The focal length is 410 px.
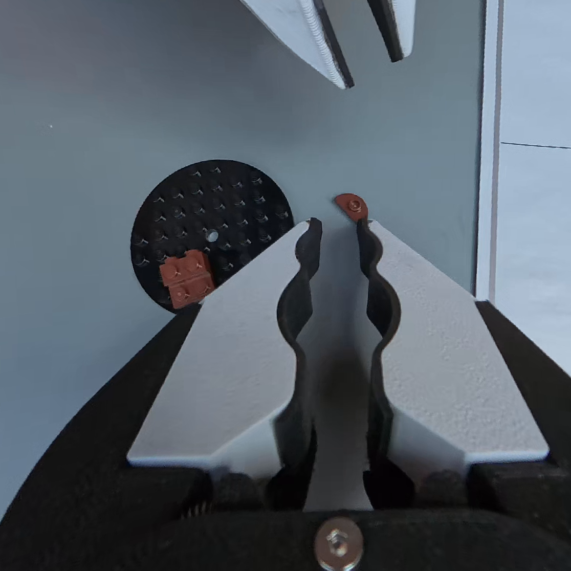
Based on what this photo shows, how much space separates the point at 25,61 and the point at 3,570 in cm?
21.2

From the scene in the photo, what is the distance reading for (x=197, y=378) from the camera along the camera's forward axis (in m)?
0.08

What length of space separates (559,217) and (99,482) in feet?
0.52

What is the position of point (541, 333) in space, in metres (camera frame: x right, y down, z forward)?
(0.091, 0.017, 0.135)

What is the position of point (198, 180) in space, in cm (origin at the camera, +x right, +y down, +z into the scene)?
(-3.3, -4.3, 17.0)

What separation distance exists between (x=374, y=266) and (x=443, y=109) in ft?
0.31

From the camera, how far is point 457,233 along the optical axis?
0.484 feet

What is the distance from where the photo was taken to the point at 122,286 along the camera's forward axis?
0.17 meters

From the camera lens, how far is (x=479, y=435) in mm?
64

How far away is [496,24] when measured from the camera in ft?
0.51

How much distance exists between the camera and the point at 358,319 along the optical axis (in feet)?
0.49

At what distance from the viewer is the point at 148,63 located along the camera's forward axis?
18.7 cm

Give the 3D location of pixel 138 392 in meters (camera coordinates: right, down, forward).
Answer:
(-0.025, 0.019, 0.081)

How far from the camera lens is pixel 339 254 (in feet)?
0.51

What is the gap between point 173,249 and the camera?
0.17 metres
